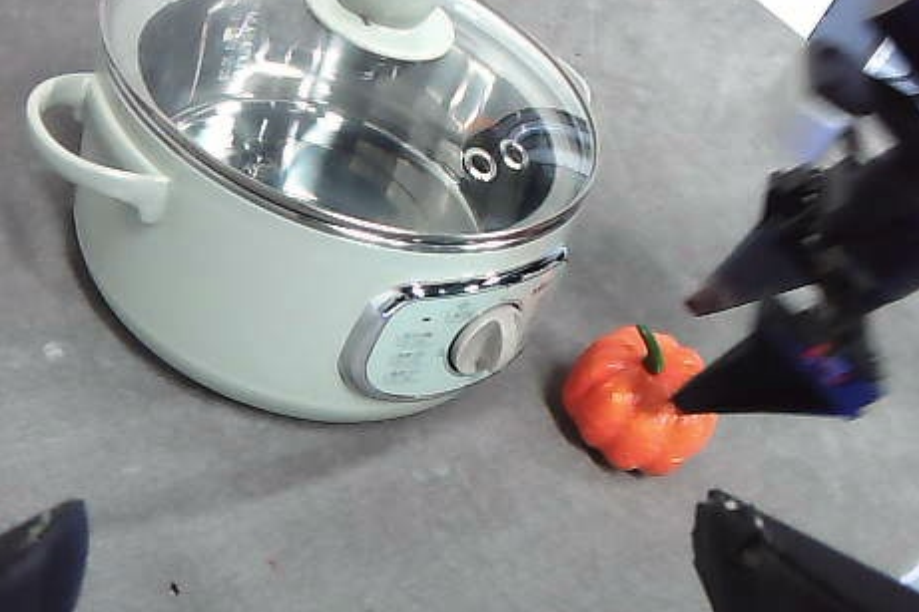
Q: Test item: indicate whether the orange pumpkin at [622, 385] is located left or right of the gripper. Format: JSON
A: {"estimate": "right"}
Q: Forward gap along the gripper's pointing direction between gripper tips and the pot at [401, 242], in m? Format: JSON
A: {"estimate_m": 0.229}
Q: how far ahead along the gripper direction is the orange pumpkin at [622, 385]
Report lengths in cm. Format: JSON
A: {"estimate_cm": 31.9}
